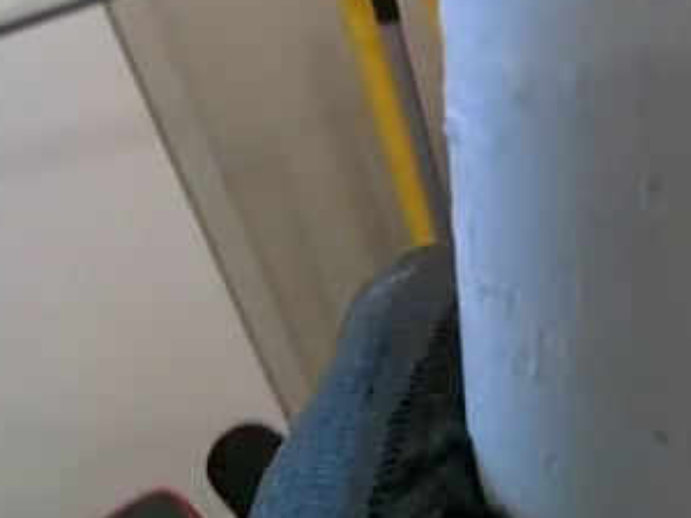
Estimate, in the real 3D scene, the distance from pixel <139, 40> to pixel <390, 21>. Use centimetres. The distance is about 26.3 cm.
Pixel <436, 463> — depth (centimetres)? That's 6.3 cm.
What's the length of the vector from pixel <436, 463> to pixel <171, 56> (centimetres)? Around 92.4 cm, point to point.
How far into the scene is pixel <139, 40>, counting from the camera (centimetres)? It's roughly 92.0 cm from the lens.
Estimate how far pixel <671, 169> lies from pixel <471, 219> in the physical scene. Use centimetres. The distance is about 1.3 cm.
